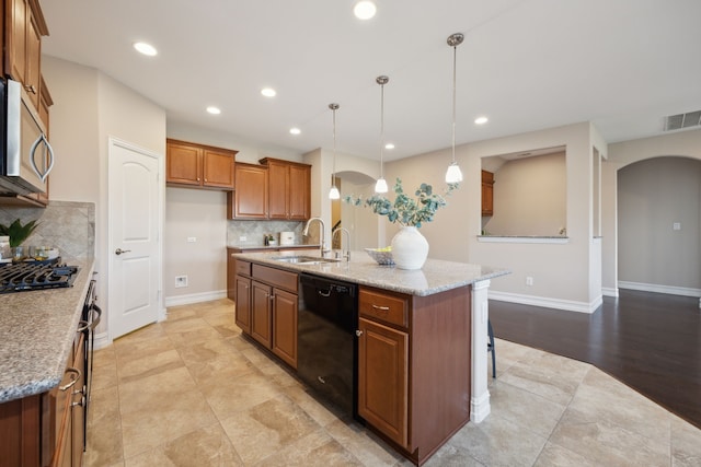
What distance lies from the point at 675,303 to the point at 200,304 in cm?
724

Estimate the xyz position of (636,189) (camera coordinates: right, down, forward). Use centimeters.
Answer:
(538, -82, 549)

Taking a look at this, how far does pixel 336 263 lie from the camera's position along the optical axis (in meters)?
2.50

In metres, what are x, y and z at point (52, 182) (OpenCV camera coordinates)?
(-2.70, -0.47, 2.65)

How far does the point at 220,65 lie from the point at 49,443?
299 cm

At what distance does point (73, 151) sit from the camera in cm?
273

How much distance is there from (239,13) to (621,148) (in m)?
6.03

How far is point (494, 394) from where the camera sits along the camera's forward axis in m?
2.08

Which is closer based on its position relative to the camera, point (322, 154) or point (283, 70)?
point (283, 70)

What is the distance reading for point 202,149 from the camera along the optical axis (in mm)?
4199

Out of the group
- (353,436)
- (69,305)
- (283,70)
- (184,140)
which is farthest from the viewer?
(184,140)

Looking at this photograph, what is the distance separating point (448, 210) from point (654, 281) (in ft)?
13.0

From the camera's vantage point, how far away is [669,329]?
3.35m

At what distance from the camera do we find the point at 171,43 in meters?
2.41

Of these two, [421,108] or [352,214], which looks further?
[352,214]

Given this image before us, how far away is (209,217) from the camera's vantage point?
4633mm

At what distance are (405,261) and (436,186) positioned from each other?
398 cm

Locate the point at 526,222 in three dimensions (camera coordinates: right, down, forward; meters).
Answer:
(3.60, -0.22, 5.98)

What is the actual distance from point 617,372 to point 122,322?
4627 mm

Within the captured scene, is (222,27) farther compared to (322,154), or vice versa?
(322,154)

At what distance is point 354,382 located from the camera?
5.61 ft

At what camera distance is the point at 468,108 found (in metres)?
3.64

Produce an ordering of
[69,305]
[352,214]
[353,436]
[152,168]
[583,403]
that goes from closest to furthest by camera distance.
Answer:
[69,305]
[353,436]
[583,403]
[152,168]
[352,214]
